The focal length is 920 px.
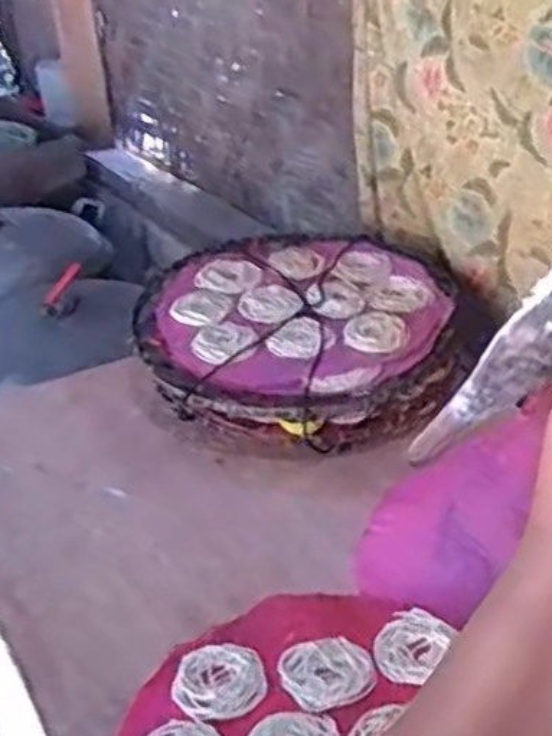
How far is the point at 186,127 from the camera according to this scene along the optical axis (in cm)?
248.8

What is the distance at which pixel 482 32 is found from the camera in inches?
44.08

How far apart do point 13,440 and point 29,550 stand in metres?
0.226

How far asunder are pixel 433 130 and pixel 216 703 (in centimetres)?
83.0

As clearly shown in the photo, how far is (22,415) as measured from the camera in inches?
48.19

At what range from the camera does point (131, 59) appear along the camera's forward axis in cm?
256.4

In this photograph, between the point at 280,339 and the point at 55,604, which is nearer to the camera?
the point at 55,604

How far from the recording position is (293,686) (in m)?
0.808

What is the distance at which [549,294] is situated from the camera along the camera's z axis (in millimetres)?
313

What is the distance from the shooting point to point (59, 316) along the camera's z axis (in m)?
1.788

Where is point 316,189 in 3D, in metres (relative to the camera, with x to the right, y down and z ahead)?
(0.082, -0.361, 1.848)

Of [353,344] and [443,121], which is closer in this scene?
[353,344]

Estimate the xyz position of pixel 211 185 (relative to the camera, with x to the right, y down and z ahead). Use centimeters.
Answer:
(-16.2, -45.7, 229.3)

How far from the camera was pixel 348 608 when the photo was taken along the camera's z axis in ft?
2.885

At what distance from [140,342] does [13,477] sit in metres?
0.230

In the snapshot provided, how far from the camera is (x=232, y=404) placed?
106.3cm

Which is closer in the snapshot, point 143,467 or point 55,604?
point 55,604

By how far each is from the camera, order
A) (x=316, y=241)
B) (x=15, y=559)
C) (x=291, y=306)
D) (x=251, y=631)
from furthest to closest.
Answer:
(x=316, y=241) > (x=291, y=306) > (x=15, y=559) > (x=251, y=631)

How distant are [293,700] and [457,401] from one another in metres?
0.478

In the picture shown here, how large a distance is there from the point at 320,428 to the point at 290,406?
0.051m

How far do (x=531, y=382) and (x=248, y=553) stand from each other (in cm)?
63.5

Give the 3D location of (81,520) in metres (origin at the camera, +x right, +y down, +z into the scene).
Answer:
(-0.214, 0.168, 1.028)

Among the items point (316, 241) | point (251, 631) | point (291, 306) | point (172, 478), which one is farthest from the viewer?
point (316, 241)
